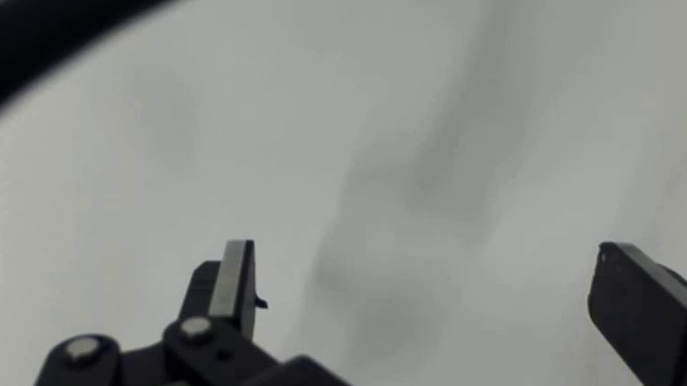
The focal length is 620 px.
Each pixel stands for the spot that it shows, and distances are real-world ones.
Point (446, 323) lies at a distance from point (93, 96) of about 12.4 centimeters.
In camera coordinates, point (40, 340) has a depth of 18.7 centimeters.
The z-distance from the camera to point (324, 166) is 18.0 centimeters.
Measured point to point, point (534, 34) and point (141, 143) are 11.5 centimeters apart.
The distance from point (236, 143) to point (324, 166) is 2.6 centimeters.
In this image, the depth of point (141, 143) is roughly 17.7 centimeters.
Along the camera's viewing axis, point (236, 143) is 17.8 centimeters out.
